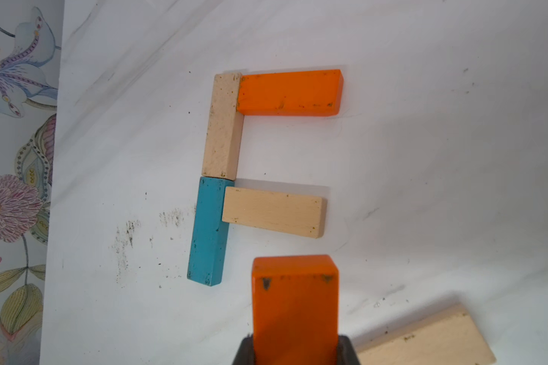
closer to camera: the orange bar located at (290, 93) or the loose pale block?
Answer: loose pale block
Width across the teal bar located at (209, 231), please. Use cm. Leave out the unit.
Answer: 3.3
distance from camera to the pale bar located at (273, 212) in cm? Leave out the unit.
Answer: 20.4
The pale bar located at (273, 212) width in cm? Leave out the unit.
Answer: 2.9
